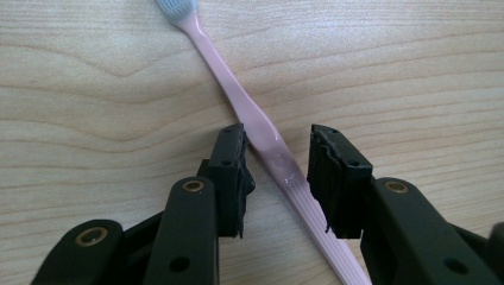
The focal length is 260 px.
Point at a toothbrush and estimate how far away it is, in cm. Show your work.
Position in the image: (295, 181)
Edges: (253, 148), (277, 132)
Span in pixels = √((277 − 253)² + (148 − 132)²) = 29 px
True span ≈ 1.2 cm
Depth = focal length × true span / span in pixels = 260 × 1.2 / 29 = 10.8 cm
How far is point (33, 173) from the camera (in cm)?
9.8
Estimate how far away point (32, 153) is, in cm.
9.6
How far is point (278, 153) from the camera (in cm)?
11.2
